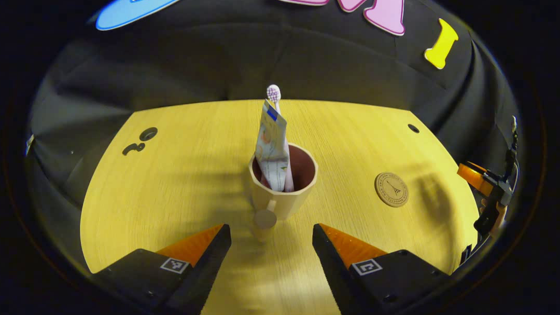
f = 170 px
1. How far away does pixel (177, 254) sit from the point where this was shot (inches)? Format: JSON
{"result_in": 3.1}
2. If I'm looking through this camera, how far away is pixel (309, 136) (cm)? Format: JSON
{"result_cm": 35.3}
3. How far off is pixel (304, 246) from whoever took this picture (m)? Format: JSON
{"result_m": 0.198}
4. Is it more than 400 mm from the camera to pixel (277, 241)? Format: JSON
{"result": false}
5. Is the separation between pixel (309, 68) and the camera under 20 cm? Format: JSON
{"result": false}
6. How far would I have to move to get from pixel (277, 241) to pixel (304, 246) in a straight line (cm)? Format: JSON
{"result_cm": 3.8}
